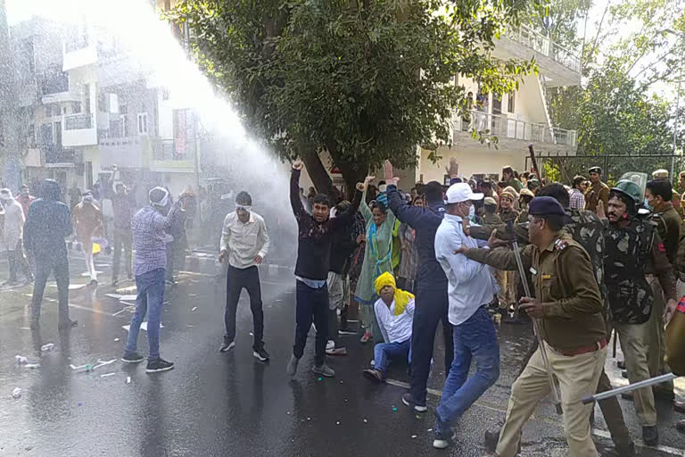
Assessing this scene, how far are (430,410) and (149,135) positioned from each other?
502 inches

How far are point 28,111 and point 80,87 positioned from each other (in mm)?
1322

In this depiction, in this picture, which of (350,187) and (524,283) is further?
(350,187)

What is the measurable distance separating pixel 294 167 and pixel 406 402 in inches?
99.1

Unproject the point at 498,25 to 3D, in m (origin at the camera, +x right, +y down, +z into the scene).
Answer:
(2.57, -3.35, 9.16)

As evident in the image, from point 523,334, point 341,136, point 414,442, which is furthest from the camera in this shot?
point 341,136

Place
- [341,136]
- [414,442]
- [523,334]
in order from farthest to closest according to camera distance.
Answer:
1. [341,136]
2. [523,334]
3. [414,442]

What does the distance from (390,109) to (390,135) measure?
0.43 m

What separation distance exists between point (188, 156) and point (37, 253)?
30.2ft

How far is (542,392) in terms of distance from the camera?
357cm

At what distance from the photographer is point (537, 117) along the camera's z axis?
24453 mm

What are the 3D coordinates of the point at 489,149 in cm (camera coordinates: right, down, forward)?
(543, -292, 2055)

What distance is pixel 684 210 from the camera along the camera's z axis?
24.8 ft

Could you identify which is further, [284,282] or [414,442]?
[284,282]

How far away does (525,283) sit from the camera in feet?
11.9

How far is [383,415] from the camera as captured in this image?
4.81m

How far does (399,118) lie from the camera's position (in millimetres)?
9039

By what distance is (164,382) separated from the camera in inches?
218

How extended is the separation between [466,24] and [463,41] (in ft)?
0.88

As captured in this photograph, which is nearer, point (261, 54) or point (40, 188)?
point (40, 188)

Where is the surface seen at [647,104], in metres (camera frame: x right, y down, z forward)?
(14.95, -6.06, 27.23)

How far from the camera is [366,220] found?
6684 mm

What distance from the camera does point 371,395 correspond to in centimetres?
526
